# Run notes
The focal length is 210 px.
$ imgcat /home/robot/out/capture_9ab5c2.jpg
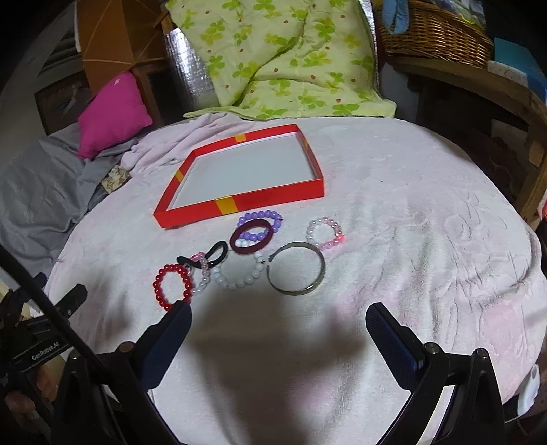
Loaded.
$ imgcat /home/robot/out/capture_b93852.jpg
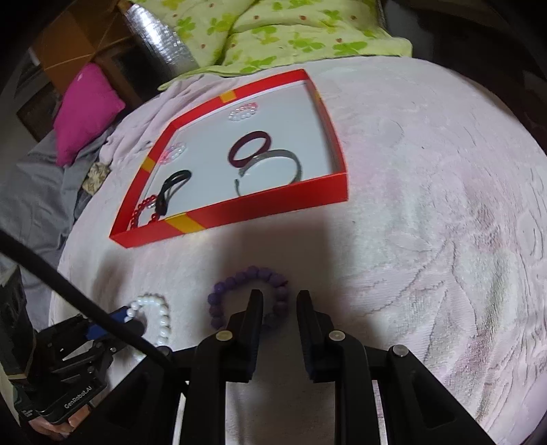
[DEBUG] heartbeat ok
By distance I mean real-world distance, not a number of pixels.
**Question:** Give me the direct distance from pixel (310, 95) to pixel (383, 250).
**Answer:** 24.4 cm.

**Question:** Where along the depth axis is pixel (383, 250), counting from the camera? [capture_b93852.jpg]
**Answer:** 12.6 cm.

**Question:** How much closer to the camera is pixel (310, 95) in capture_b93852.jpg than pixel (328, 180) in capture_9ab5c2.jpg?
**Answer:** 7.0 cm.

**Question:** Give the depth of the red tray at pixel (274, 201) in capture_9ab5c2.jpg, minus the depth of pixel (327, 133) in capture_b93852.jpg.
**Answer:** 9.8 cm.

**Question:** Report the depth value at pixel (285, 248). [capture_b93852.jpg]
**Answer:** 14.9 cm.

